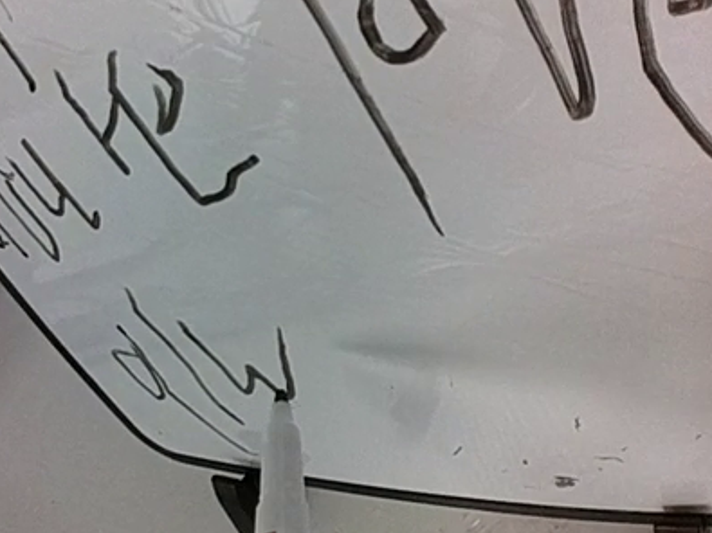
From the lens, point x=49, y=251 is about 7 inches away.
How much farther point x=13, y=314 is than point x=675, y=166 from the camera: 14 inches.
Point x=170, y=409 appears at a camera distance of 9 inches.
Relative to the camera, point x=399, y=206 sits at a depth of 5 inches.
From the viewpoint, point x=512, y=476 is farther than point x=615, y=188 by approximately 3 inches.
